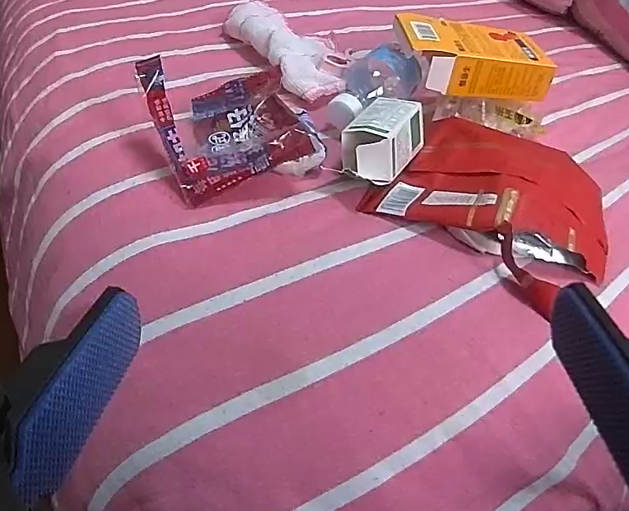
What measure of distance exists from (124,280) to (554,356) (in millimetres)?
280

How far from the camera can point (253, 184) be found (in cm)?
38.4

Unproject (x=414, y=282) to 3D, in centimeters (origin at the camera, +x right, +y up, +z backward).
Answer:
(6.5, -1.9, -33.0)

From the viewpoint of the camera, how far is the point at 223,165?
36.5 centimetres

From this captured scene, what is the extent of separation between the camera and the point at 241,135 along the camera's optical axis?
37.5cm

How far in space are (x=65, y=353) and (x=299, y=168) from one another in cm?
31.4

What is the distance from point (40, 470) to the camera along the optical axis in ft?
0.241

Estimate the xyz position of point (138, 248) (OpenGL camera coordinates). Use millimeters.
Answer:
(-118, 2, -328)

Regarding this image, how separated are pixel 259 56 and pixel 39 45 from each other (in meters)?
0.290

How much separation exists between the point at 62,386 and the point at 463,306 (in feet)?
0.906

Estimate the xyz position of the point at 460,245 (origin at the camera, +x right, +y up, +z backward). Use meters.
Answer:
(0.106, 0.005, -0.360)

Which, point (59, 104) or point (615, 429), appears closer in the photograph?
point (615, 429)

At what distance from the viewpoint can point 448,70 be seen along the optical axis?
408 millimetres

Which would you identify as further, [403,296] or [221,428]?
[403,296]

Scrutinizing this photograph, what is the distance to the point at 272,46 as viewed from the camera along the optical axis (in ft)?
1.563

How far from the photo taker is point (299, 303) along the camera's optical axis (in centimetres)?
30.9

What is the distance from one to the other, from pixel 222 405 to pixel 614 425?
0.212m

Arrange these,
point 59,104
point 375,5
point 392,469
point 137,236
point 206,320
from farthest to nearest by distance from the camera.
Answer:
point 375,5
point 59,104
point 137,236
point 206,320
point 392,469

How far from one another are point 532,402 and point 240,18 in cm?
49.1

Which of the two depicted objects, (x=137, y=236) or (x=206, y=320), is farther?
(x=137, y=236)

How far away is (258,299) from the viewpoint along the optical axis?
30.7 centimetres

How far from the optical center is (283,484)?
239 mm

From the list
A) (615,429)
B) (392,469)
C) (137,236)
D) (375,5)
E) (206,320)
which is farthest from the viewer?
(375,5)
